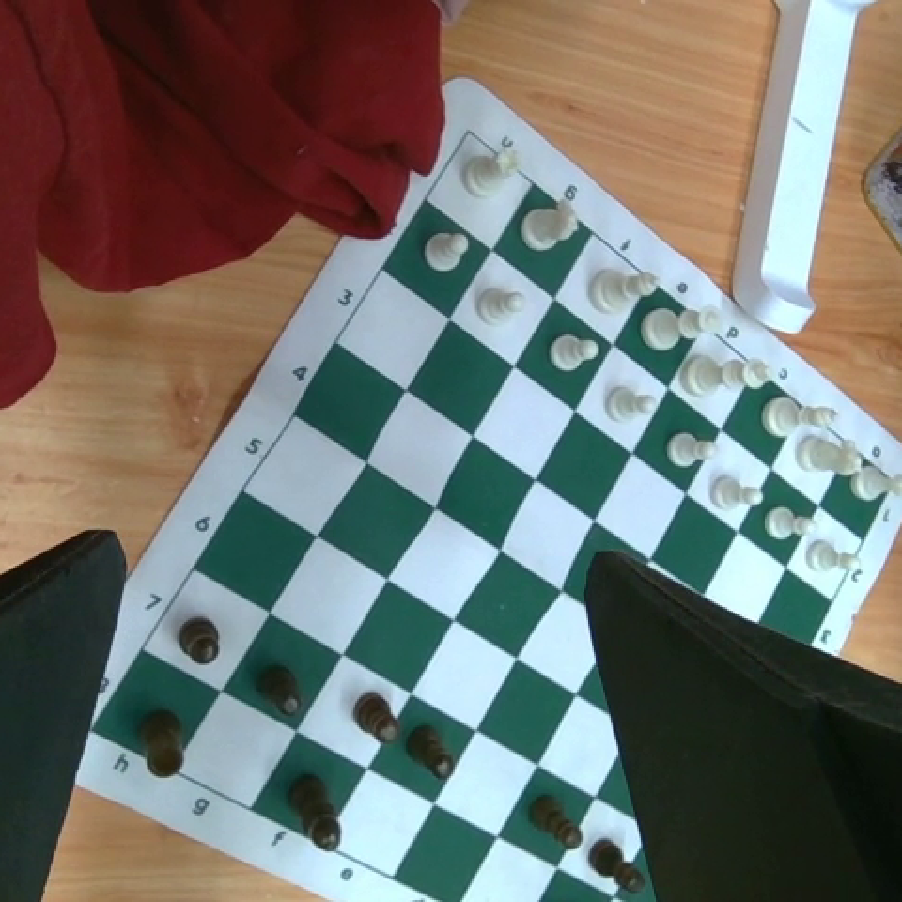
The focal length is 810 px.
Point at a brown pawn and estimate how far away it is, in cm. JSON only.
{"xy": [547, 816], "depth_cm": 36.6}
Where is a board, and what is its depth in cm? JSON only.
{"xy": [408, 497], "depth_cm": 34.9}
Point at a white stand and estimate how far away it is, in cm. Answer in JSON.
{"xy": [786, 198], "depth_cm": 38.1}
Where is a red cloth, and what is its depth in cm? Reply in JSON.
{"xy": [77, 139], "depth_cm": 15.2}
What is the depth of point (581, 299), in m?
0.371
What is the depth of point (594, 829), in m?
0.384
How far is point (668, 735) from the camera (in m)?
0.109
